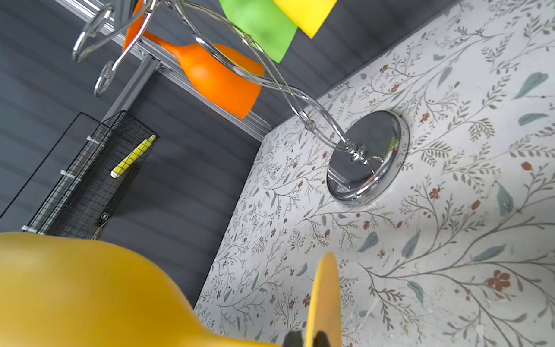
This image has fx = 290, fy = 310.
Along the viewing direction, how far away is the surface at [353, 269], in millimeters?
~348 mm

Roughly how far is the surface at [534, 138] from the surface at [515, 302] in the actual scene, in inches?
~5.3 in

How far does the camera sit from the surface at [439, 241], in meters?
~0.267 m

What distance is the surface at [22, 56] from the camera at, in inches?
~28.5 in

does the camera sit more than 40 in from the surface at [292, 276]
no

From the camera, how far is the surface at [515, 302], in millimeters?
~193 mm

